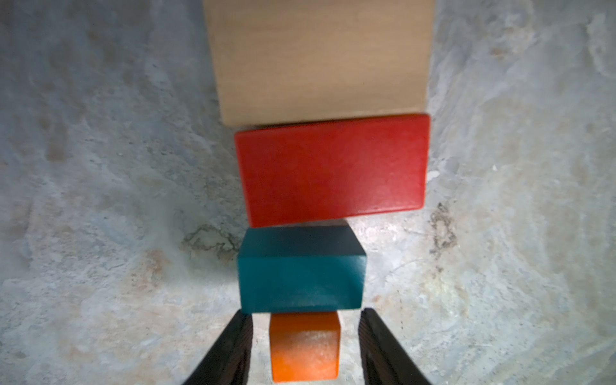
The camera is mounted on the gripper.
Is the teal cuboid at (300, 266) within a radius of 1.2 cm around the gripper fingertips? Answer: No.
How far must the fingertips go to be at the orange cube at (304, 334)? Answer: I estimate 10 mm.
